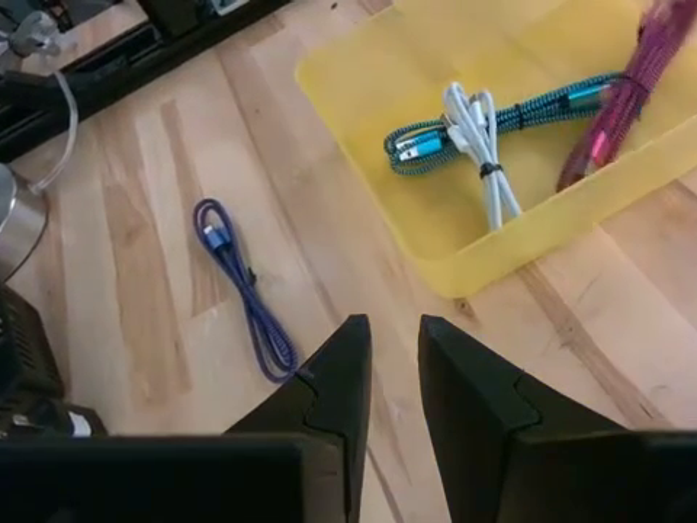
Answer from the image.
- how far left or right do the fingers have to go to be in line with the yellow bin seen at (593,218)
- It's 12.0 cm right.
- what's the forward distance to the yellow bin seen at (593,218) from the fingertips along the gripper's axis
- Approx. 15.7 cm.
